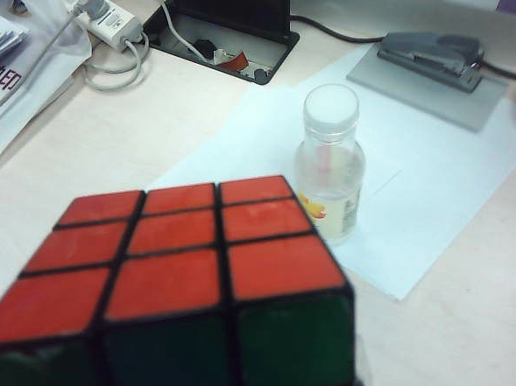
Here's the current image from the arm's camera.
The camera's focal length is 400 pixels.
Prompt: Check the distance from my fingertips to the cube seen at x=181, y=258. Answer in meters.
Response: 0.03 meters

